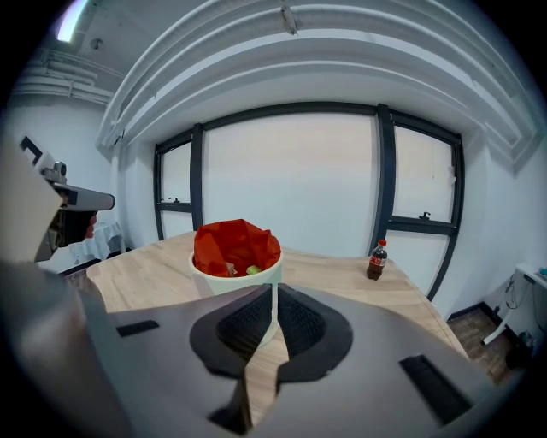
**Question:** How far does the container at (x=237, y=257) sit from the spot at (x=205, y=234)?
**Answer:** ~11.9 cm

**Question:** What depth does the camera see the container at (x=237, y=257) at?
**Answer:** ~32.7 cm

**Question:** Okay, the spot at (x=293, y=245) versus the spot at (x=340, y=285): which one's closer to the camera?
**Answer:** the spot at (x=340, y=285)

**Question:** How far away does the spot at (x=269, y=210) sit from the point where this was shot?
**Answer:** ~109.1 cm

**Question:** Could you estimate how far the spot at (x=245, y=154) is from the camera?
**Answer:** ~105.6 cm

